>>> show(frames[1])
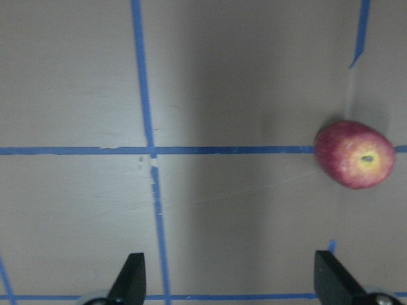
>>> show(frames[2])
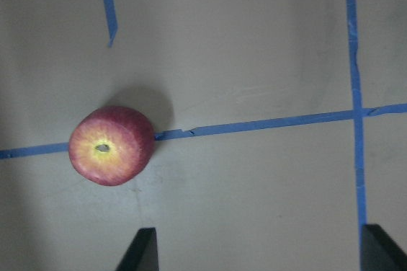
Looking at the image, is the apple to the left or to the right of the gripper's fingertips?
Left

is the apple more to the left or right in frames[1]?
Right

